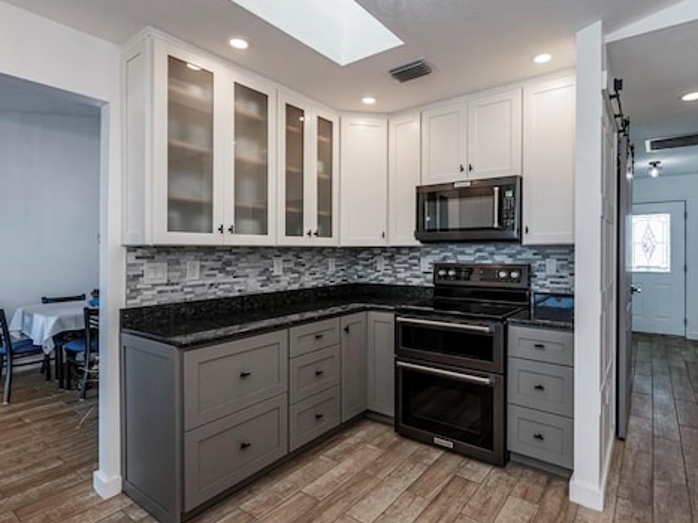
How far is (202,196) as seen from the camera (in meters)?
2.39

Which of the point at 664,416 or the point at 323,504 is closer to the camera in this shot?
the point at 323,504

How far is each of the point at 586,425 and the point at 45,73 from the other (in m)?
3.26

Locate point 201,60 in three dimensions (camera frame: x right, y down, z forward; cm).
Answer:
(-83, -115, 236)

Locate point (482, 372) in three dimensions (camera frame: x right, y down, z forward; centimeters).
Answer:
(82, 67, 238)

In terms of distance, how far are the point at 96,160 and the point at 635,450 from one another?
20.2 feet

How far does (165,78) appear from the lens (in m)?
2.21

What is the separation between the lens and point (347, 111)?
3.33 m

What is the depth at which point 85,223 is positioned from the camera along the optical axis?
5160 millimetres

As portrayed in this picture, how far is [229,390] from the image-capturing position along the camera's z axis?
2169 millimetres

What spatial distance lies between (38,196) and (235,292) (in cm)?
340

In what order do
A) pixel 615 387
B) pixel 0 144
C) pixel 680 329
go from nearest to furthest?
1. pixel 615 387
2. pixel 0 144
3. pixel 680 329

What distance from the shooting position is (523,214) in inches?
103

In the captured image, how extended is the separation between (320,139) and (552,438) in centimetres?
259

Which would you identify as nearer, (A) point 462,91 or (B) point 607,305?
(B) point 607,305

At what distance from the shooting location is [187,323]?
242 centimetres

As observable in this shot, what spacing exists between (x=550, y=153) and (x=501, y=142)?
346mm

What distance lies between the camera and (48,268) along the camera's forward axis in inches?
194

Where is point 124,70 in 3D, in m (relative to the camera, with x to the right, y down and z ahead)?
(-1.23, -1.06, 2.33)

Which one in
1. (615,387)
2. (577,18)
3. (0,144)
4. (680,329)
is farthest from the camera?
(680,329)

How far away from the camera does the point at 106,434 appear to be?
2346 mm

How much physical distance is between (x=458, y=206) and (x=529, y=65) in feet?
3.33

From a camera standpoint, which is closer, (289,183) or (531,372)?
(531,372)
